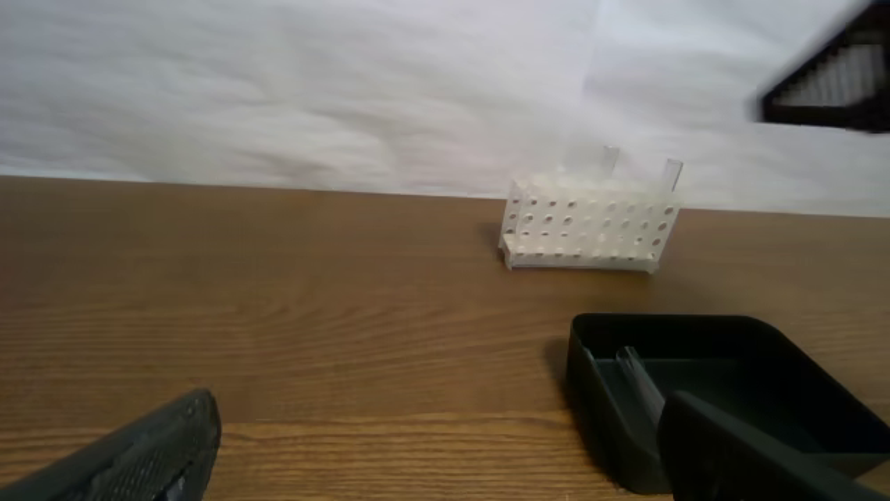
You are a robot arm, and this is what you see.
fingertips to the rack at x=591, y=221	43 centimetres.
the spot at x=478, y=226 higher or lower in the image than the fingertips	Higher.
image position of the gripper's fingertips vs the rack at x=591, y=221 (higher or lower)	Lower.
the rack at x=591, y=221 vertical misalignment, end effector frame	11 centimetres down.
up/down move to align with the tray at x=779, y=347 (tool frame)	16 centimetres down.
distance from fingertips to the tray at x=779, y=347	39 centimetres.
